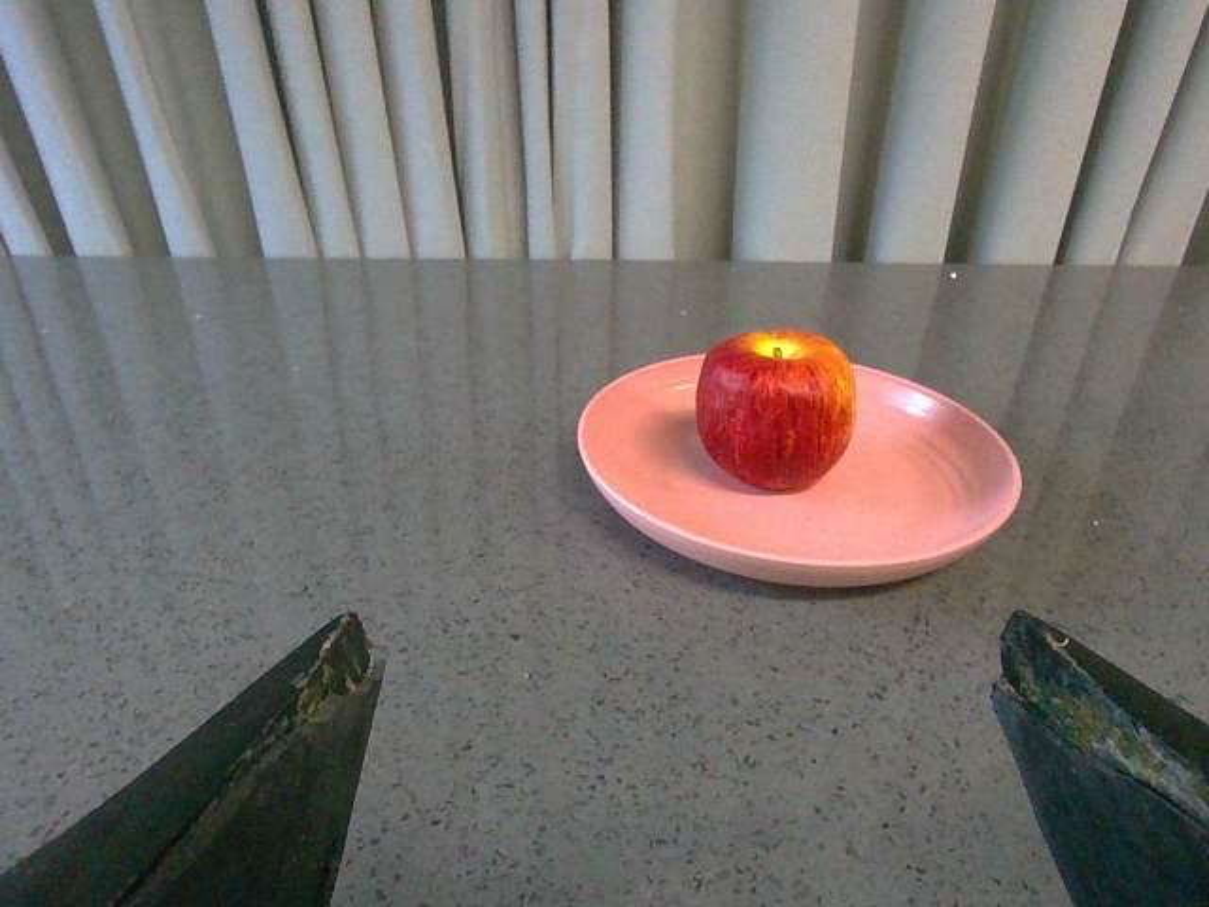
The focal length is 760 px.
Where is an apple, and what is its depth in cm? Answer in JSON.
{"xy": [775, 388], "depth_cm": 30.9}
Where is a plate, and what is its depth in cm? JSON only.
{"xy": [926, 480], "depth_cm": 35.2}
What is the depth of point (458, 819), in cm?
20.5
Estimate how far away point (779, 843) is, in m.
0.200
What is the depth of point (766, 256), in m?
0.717
